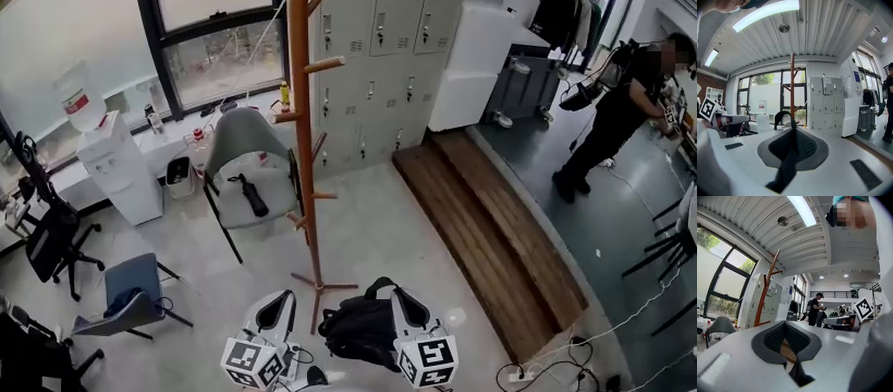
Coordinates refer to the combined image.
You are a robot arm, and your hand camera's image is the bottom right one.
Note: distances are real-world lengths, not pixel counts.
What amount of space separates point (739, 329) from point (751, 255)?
2244mm

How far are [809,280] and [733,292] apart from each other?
21.811 feet

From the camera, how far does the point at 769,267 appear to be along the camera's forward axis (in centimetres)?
192.5

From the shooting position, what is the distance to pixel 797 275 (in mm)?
4722

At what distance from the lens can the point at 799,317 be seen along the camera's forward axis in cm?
543.1

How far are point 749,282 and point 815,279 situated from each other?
6985mm

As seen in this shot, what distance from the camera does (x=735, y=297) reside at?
1.124 metres

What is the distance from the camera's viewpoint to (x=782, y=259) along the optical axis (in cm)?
202.5

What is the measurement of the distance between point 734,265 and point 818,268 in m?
2.762

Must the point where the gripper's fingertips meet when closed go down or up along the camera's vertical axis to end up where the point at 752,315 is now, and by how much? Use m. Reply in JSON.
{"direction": "down", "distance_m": 0.420}

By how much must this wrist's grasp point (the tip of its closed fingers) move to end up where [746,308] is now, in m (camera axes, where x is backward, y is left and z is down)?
(-0.855, 1.009, 0.279)

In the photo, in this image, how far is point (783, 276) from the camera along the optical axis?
2706 millimetres

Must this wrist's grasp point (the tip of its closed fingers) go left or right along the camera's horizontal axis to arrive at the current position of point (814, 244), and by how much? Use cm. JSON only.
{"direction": "right", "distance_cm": 63.0}

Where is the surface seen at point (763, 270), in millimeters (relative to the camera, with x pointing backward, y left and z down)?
(-1702, 1076, -807)

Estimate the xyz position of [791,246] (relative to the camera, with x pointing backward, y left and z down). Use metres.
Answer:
(-1.504, 0.051, -1.476)

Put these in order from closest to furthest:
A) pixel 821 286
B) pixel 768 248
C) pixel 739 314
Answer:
pixel 739 314 < pixel 768 248 < pixel 821 286

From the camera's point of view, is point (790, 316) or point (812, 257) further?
point (790, 316)

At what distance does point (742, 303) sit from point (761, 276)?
3.290 feet

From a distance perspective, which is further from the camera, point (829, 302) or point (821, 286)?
point (821, 286)

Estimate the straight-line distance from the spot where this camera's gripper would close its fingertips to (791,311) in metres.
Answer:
3.265

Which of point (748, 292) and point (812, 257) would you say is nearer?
point (748, 292)

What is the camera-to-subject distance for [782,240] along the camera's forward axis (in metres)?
1.267

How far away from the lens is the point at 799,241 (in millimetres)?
1305

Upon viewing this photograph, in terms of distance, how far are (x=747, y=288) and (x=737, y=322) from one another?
3.250 feet

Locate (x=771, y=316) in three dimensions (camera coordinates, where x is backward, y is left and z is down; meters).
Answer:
(-1.506, 0.649, 0.653)

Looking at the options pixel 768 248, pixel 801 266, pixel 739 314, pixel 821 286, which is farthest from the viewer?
pixel 821 286

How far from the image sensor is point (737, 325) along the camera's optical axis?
847mm
